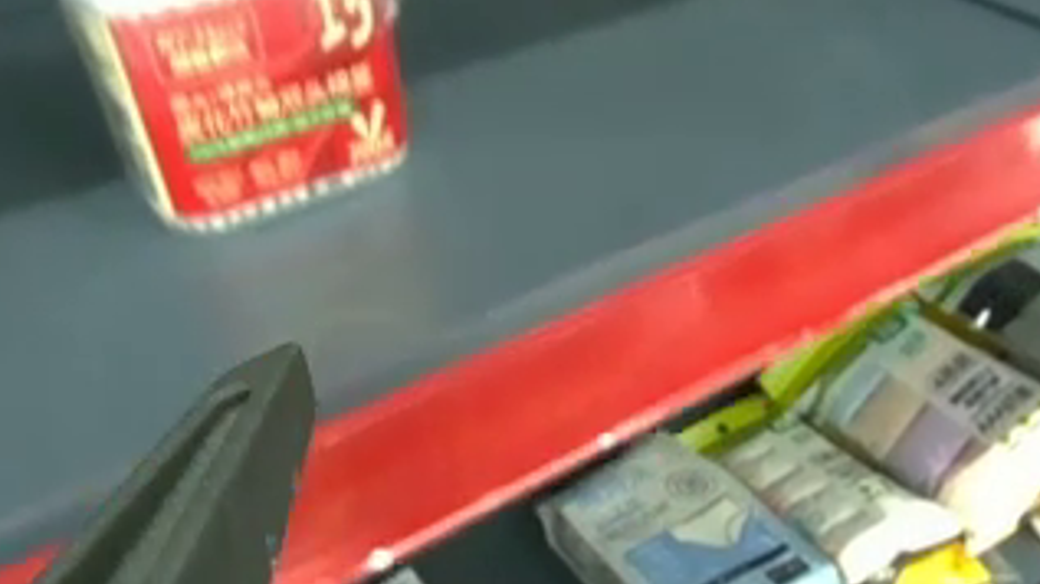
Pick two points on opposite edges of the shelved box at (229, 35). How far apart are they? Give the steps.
Real size ≈ 8.9 cm
Opposite edges: (86, 64), (398, 2)
Size in pixels = sqrt((398 - 86)^2 + (64 - 2)^2) = 318 px
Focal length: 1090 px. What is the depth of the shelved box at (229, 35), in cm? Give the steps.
Depth = focal length * real size / size in pixels = 1090 * 8.9 / 318 = 30.5 cm
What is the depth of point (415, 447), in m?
0.289
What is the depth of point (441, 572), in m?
0.787
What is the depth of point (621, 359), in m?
0.318
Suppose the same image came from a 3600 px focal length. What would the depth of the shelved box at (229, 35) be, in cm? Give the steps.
Depth = focal length * real size / size in pixels = 3600 * 8.9 / 318 = 100.8 cm
